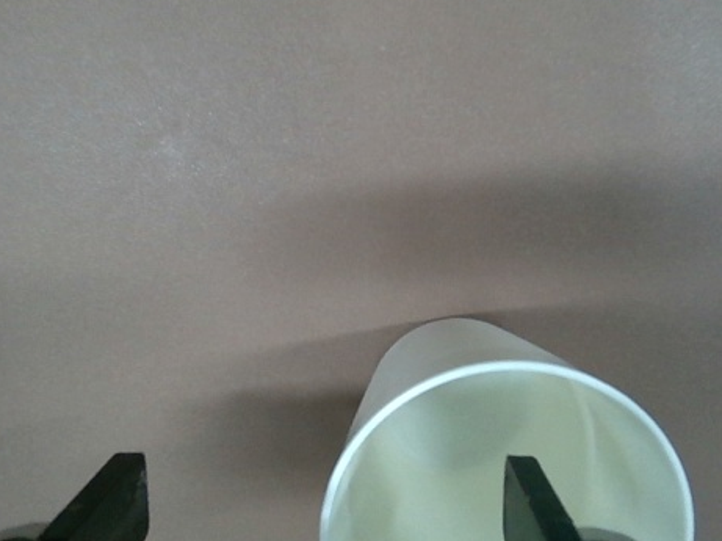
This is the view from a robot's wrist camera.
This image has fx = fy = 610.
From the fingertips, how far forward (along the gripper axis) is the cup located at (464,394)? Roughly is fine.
About 0.04 m.
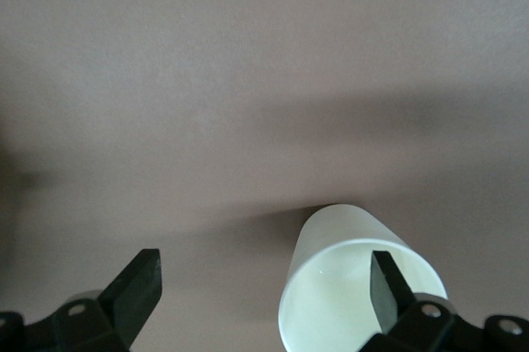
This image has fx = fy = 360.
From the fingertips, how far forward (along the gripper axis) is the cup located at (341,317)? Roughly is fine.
About 0.04 m.
